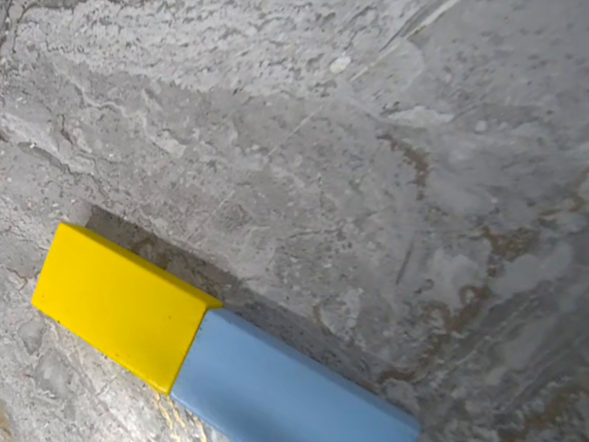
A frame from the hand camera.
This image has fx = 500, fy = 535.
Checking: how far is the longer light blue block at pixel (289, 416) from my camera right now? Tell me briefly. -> It's about 0.135 metres away.
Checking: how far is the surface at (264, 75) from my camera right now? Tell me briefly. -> It's about 0.169 metres away.
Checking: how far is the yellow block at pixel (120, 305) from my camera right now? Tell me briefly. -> It's about 0.148 metres away.
